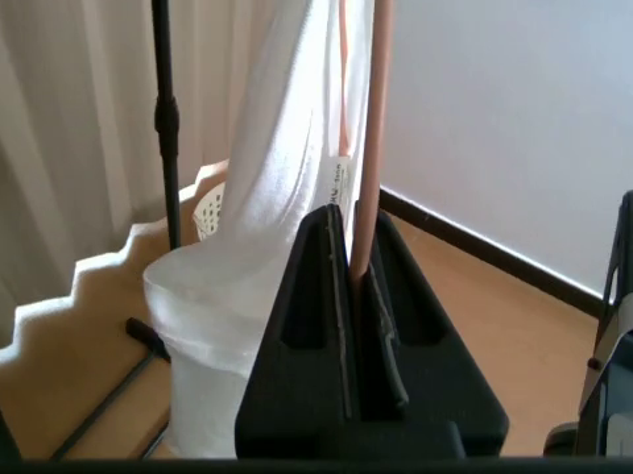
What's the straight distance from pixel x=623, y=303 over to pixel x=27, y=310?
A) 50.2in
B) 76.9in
A)
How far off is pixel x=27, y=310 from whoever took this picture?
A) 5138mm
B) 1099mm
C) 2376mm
B)
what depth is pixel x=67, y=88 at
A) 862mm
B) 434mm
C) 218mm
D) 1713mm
A)
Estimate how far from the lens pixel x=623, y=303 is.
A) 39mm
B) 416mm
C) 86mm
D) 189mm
B)
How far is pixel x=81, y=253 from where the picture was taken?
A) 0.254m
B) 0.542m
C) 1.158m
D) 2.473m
C)
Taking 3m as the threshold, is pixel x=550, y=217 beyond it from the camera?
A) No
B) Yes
A)
